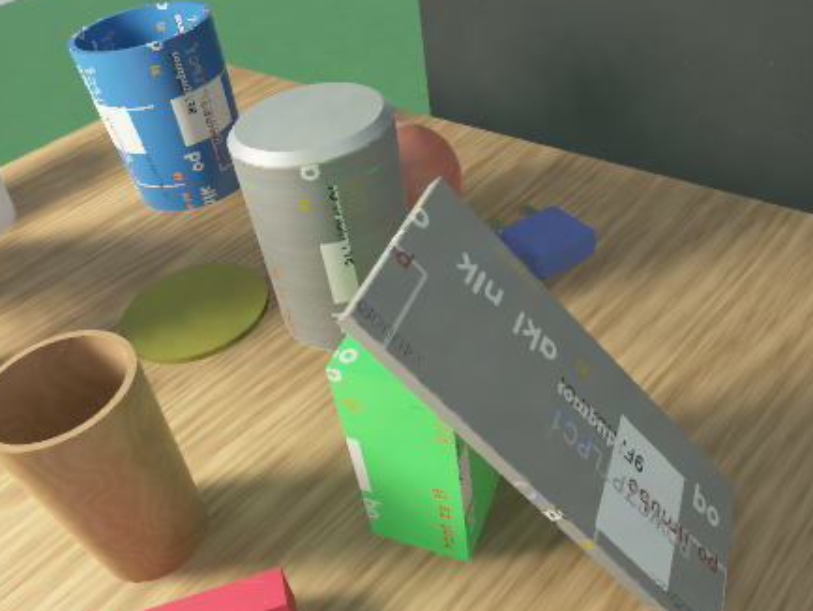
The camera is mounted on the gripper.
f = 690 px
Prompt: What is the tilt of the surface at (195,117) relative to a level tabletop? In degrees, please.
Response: 88°

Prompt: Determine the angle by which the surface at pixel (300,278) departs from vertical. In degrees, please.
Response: 0°

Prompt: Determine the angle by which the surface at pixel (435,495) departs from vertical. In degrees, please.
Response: 0°

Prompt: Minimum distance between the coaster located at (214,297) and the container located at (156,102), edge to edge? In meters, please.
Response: 0.077m

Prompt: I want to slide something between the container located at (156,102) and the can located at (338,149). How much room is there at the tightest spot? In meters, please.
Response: 0.130m

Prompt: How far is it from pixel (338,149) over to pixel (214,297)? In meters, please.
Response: 0.151m

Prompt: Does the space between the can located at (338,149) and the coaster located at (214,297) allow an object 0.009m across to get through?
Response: yep

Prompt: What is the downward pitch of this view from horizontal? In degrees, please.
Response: 39°

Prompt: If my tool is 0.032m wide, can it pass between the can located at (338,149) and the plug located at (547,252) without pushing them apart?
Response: yep

